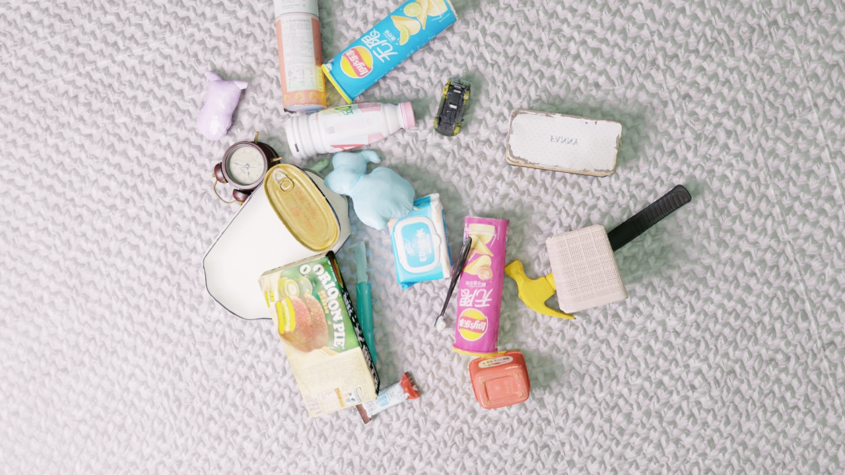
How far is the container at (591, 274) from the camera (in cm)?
88.7
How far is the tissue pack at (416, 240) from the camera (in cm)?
94.5
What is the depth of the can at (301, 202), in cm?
91.8
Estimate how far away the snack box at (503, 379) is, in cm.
93.8
